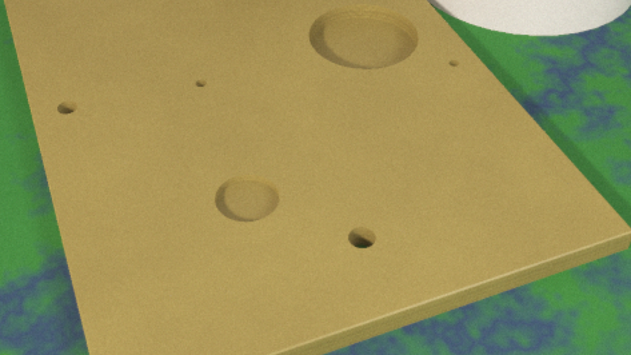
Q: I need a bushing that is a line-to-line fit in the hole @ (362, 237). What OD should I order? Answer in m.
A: approx. 0.009m
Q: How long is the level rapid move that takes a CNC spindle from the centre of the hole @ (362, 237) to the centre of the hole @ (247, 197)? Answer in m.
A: approx. 0.042m
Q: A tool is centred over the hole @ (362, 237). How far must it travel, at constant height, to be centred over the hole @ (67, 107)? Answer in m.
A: approx. 0.126m
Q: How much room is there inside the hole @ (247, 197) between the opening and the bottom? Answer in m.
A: approx. 0.003m
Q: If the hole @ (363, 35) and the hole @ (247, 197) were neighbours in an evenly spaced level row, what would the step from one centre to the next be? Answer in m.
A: approx. 0.103m
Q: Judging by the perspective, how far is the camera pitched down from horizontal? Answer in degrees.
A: approx. 45 degrees
